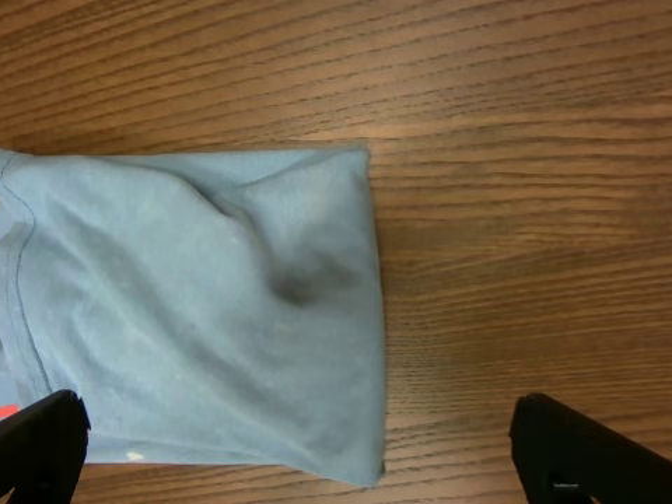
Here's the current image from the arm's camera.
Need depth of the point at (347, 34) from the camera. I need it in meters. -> 0.237
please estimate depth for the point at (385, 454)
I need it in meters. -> 0.269
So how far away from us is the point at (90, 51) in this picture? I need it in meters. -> 0.245
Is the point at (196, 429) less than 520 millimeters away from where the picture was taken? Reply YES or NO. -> YES
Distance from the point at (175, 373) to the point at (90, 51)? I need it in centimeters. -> 19.0
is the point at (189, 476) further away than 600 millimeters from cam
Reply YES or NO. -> NO
